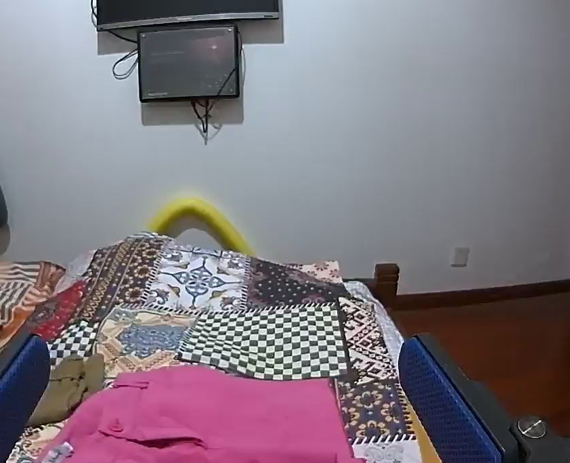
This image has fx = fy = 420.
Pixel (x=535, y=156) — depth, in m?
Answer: 1.78 m
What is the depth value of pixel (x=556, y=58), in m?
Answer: 1.65 m
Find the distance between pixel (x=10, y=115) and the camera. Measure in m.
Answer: 1.52 m
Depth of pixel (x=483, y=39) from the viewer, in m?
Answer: 1.60 m
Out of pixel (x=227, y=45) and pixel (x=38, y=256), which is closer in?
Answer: pixel (x=227, y=45)
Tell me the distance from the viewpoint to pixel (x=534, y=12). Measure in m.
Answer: 1.57 m
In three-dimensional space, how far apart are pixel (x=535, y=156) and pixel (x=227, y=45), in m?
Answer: 1.53 m
